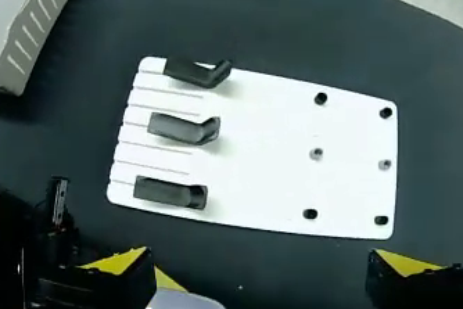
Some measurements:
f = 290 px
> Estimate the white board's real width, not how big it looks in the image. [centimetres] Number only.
15.8
